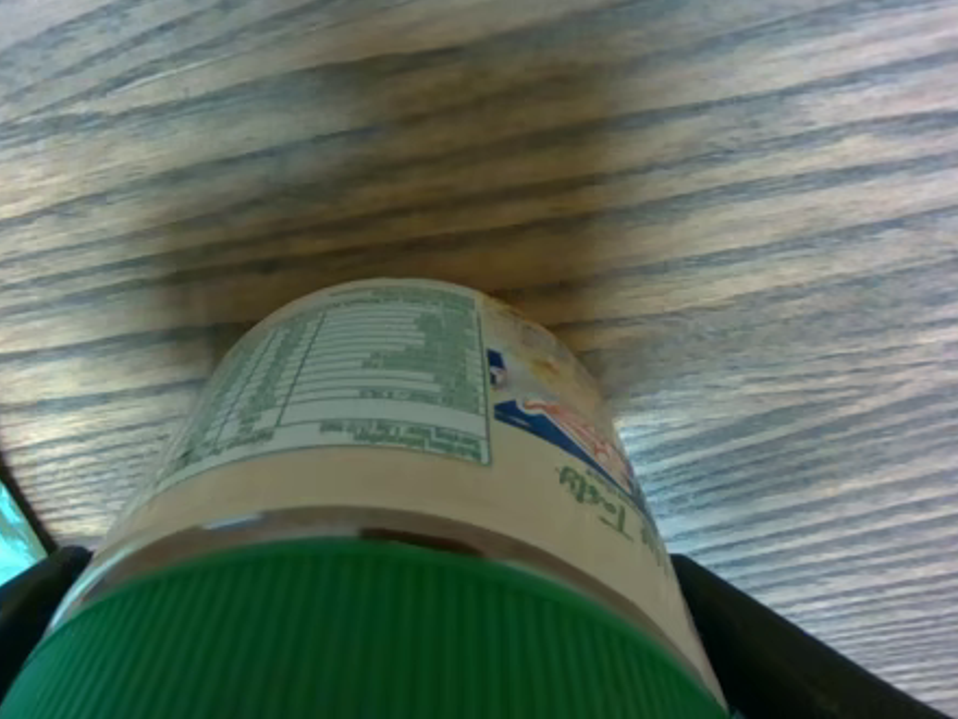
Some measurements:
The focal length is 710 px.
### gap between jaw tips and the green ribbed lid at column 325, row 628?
0.044 m

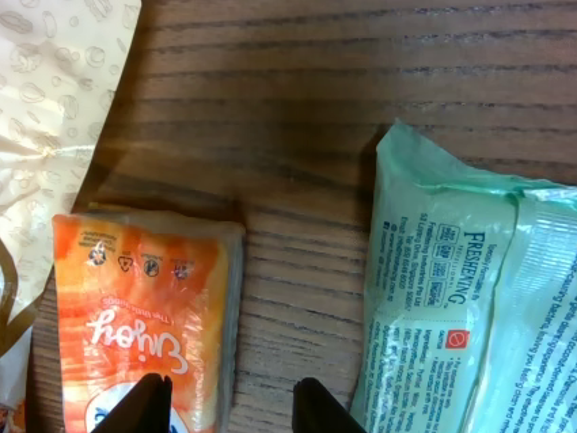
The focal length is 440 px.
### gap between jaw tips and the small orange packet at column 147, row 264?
0.042 m

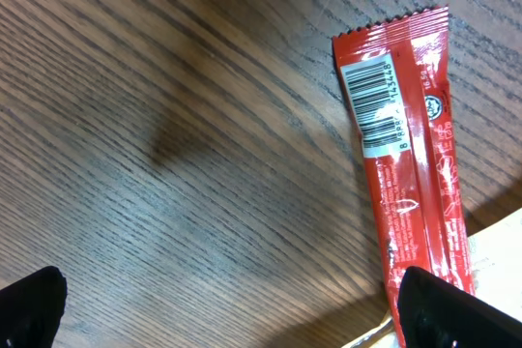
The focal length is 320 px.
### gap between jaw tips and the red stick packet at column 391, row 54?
0.091 m

